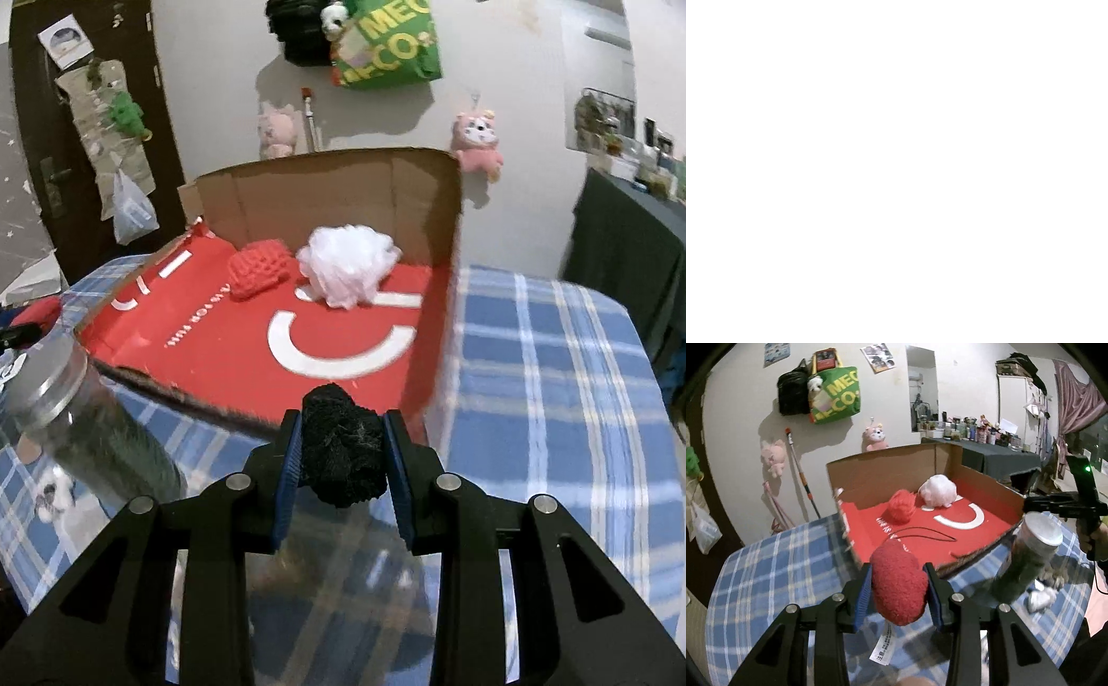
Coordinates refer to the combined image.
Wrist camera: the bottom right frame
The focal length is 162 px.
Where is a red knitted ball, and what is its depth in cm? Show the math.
Location: (901, 506)
Edge pixels: (889, 500), (914, 512)
Apparent span = sqrt((914 - 889)^2 + (512 - 500)^2) = 28 px
Physical span: about 5.8 cm
Depth = focal length * physical span / apparent span = 162 * 5.8 / 28 = 33.6 cm
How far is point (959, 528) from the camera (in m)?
0.31
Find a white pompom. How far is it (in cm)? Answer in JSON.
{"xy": [938, 494], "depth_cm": 35.5}
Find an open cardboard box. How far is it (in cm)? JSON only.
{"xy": [988, 479], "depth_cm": 34.9}
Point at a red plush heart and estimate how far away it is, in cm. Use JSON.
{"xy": [898, 587], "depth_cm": 9.3}
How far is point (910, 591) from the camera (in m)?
0.09
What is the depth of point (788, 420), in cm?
73.9
